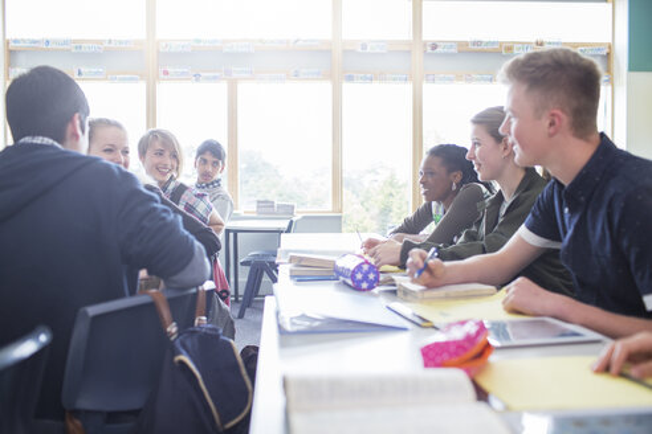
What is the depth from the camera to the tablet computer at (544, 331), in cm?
91.7
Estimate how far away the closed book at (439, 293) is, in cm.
126.7
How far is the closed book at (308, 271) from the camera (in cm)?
159.6
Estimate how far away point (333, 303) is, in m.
1.179
